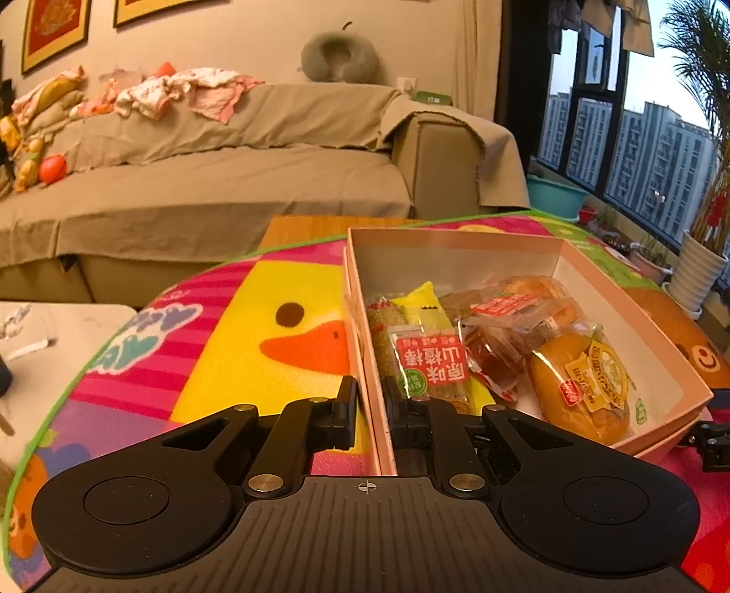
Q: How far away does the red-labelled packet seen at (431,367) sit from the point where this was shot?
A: 16.8cm
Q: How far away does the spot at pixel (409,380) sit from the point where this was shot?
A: 16.2cm
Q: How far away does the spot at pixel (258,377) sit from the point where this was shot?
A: 19.9cm
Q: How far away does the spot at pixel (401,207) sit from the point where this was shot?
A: 79.9cm
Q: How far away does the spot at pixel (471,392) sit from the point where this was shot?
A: 16.8cm
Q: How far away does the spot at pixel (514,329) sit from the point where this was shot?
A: 18.5cm
